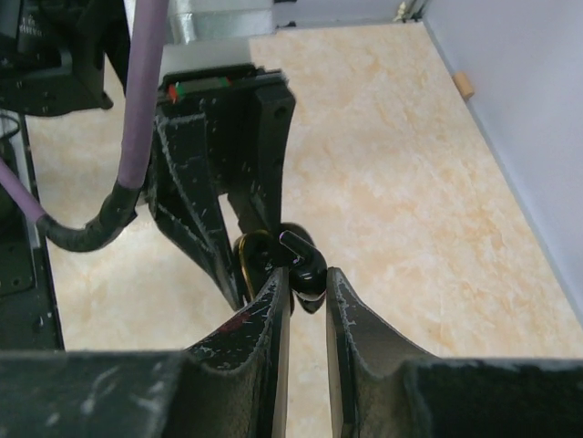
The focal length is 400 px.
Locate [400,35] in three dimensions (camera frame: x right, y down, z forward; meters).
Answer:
(0.214, -0.359, 0.755)

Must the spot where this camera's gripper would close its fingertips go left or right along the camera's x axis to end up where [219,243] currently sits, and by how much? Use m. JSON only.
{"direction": "left", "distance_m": 0.046}

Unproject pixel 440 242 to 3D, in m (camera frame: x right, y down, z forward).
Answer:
(0.234, 0.036, 0.600)

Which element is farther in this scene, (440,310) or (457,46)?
(457,46)

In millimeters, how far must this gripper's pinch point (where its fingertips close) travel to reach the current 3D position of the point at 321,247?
410

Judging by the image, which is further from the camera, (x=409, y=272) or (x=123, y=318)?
(x=409, y=272)

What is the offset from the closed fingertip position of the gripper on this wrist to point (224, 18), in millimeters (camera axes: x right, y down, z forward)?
(-32, -97, 1)

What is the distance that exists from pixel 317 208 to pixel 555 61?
0.438 m

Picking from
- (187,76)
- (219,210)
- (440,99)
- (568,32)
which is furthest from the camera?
(440,99)

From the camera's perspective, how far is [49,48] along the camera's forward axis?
23.7 cm

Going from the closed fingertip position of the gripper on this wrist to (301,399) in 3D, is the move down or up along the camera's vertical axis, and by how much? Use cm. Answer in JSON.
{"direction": "down", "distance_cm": 19.8}

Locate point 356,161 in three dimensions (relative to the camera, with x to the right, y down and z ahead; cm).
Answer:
(10.5, -9.2, 62.3)

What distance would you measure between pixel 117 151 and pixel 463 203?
0.532 meters

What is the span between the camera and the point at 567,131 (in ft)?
1.921

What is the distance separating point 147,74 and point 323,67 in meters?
0.619

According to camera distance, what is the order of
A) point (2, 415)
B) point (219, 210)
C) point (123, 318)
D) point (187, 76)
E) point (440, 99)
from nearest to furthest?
point (2, 415) < point (187, 76) < point (219, 210) < point (123, 318) < point (440, 99)

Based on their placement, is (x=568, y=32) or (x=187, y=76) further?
(x=568, y=32)

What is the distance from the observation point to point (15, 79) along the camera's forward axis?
0.787 ft

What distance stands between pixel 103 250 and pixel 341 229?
1.027ft

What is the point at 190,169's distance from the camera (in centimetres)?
20.1

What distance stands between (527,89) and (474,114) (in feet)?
0.358

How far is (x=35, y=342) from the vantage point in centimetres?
44.7

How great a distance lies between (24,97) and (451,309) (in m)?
0.546

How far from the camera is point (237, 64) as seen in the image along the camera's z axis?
206mm

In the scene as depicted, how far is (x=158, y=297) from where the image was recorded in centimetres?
49.1

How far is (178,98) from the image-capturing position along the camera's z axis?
0.187 metres

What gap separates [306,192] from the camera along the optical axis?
58.5 cm
